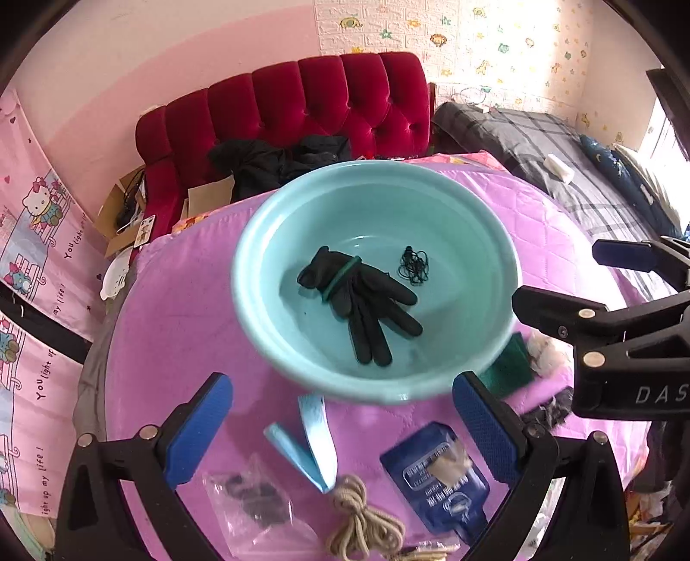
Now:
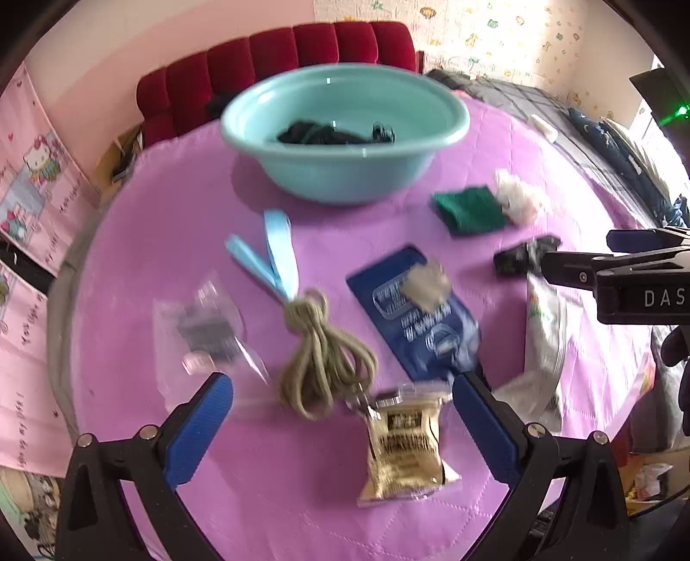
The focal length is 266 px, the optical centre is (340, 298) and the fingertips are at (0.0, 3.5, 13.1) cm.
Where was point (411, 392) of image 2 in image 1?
[428, 547]
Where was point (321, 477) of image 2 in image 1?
out of view
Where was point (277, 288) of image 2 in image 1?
[317, 478]
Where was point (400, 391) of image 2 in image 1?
[420, 546]
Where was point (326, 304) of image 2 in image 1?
[364, 490]
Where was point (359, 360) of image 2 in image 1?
[390, 534]
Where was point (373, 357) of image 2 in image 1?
[401, 528]
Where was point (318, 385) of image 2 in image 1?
[358, 546]
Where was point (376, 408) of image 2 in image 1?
[401, 558]
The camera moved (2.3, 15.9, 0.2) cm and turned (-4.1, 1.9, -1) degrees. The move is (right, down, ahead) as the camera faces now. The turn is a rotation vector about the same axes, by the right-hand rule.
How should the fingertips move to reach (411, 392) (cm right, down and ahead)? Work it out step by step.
In image 1: (428, 547)
Lens distortion: too large to triangulate
Estimated depth ≈ 17.2 cm
Right of the camera ≈ 5.0 cm
Down from the camera ≈ 6.6 cm
Offset = (right, down, depth) - fingertips = (5.0, 6.6, 17.2) - (0.0, 3.5, 13.1) = (5.0, 3.1, 4.1) cm
Between the fingers? no
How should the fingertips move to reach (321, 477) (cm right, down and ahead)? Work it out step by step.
In image 1: out of view, so can't triangulate
Estimated depth ≈ 16.7 cm
Right of the camera ≈ -1.4 cm
Down from the camera ≈ 13.4 cm
Offset = (right, down, depth) - fingertips = (-1.4, 13.4, 16.7) - (0.0, 3.5, 13.1) = (-1.4, 9.9, 3.6) cm
Between the fingers? no
